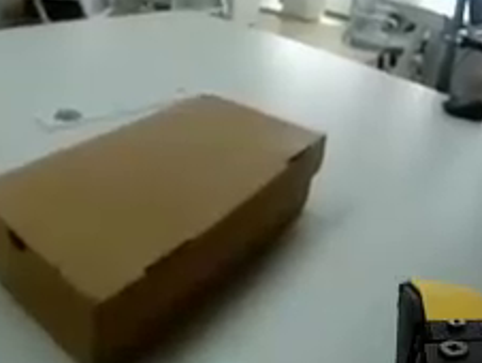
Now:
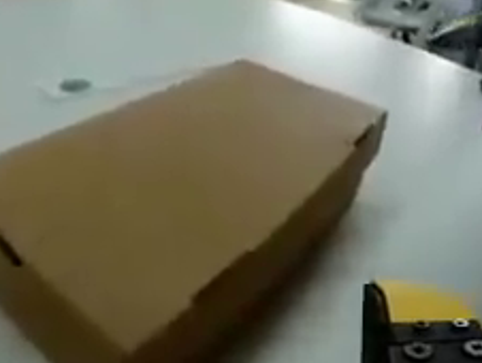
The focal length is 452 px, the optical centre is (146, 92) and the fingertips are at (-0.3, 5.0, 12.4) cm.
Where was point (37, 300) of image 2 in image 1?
[34, 279]
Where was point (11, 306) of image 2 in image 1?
[15, 288]
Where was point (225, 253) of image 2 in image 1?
[172, 239]
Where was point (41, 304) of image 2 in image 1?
[37, 283]
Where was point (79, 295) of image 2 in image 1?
[66, 268]
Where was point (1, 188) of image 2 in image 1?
[10, 196]
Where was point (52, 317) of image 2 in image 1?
[45, 292]
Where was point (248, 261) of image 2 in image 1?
[191, 247]
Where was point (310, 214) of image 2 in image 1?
[248, 217]
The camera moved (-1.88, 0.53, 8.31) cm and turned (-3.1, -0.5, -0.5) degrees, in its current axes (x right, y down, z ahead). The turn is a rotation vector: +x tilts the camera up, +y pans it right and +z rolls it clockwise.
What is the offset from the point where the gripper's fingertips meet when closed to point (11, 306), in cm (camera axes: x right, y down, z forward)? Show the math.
In image 1: (15, 288)
Lens distortion: significant, but it mostly cancels in the depth
Without the rotation = (15, 288) rotated by (3.1, 0.5, 0.5) degrees = (20, 258)
Parallax in y = 258 - 306 = -48 px
Pixels from centre = 258 - 92 = 166 px
Depth = (focal length * move down - pixels from centre * move ahead) / parallax = (452 * 0.53 - 166 * 8.31) / (-48) = (239.56 - 1379.46) / (-48) = -1139.9 / (-48) = 23.7 cm
Right of the camera ≈ -8.0 cm
Down from the camera ≈ 12.6 cm
From the fingertips = (right, down, depth) - fingertips = (-8.0, 12.6, 23.7) - (-0.3, 5.0, 12.4) = (-7.7, 7.6, 11.3) cm
Would closing now pinch that exact spot? no
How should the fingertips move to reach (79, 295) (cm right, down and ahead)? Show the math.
In image 1: (66, 268)
Lens distortion: significant, but it mostly cancels in the depth
Without the rotation = (66, 268) rotated by (3.1, 0.5, 0.5) degrees = (70, 239)
Parallax in y = 239 - 295 = -56 px
Pixels from centre = 239 - 92 = 147 px
Depth = (focal length * move down - pixels from centre * move ahead) / parallax = (452 * 0.53 - 147 * 8.31) / (-56) = (239.56 - 1221.57) / (-56) = -982.01 / (-56) = 17.5 cm
Right of the camera ≈ -2.8 cm
Down from the camera ≈ 8.5 cm
From the fingertips = (right, down, depth) - fingertips = (-2.8, 8.5, 17.5) - (-0.3, 5.0, 12.4) = (-2.5, 3.5, 5.1) cm
Would closing now pinch that exact spot? no
